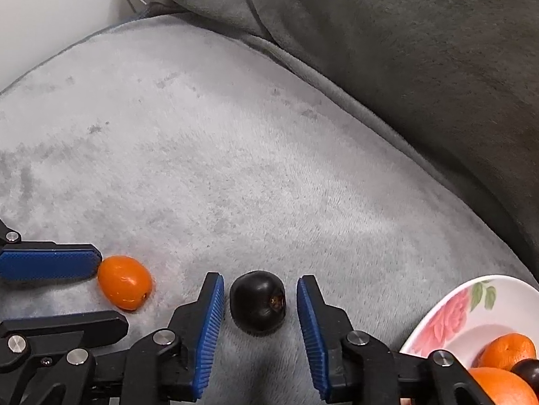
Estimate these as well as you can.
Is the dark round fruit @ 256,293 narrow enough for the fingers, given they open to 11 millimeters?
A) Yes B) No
B)
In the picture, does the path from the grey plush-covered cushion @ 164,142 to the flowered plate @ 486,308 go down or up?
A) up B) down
B)
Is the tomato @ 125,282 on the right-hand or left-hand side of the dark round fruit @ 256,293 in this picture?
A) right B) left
B)
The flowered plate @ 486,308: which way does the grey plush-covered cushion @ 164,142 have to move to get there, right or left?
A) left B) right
B)
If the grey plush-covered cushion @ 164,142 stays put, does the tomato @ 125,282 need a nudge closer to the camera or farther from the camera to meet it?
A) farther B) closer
A)
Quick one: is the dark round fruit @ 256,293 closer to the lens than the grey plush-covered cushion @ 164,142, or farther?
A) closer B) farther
A)
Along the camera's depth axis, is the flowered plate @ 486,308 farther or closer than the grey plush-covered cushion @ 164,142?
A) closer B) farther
A)
